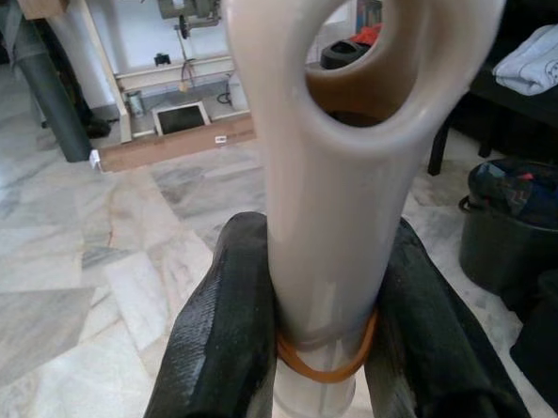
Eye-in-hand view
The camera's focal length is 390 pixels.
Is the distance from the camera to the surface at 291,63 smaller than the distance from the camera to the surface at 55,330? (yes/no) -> yes
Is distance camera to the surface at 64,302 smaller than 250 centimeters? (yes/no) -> yes
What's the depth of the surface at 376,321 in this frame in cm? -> It's roughly 7.1 centimeters from the lens.
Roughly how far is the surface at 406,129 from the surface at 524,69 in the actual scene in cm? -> I get 108.3 centimeters.
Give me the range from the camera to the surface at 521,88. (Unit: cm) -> Maybe 95.4 centimeters.
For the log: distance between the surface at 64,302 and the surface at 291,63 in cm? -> Approximately 122.7 centimeters.
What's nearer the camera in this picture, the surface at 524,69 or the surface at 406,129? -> The surface at 406,129 sits closer.
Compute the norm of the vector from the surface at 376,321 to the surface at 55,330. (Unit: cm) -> Best guess: 117.3 centimeters.
